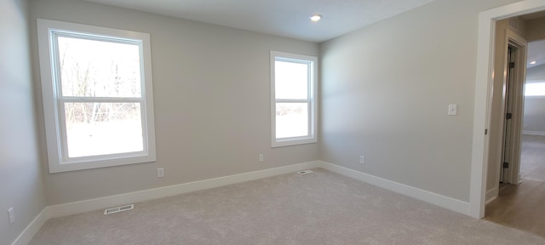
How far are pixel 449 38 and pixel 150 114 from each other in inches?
144

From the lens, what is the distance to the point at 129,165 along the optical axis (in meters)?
2.93

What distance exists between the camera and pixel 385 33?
10.6 feet

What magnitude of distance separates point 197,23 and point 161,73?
0.87 metres

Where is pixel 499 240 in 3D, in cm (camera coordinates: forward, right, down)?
(204, 200, 104)

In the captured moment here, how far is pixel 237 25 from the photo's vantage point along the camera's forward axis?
3398 millimetres

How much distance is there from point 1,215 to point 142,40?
83.5 inches

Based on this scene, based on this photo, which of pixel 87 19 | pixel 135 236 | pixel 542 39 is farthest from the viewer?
pixel 542 39

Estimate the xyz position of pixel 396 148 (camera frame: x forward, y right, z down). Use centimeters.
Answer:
(323, 172, 36)

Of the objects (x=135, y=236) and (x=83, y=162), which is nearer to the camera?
(x=135, y=236)

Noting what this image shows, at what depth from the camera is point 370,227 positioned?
90.1 inches

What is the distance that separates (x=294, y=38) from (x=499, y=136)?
323cm

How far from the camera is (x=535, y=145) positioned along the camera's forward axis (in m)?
6.35

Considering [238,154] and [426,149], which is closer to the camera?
[426,149]

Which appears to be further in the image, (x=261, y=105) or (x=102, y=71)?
(x=261, y=105)

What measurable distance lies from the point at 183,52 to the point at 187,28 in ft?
1.10

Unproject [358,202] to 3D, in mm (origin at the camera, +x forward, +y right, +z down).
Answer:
(2896, 1078, 993)

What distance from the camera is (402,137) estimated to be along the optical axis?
3.15 metres

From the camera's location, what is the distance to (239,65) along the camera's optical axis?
3.63 m

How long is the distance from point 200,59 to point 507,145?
4.70m

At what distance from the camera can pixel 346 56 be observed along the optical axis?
3867mm

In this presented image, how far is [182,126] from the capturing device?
10.6 ft

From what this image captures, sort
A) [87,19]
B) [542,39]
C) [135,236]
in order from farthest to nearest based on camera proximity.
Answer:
1. [542,39]
2. [87,19]
3. [135,236]
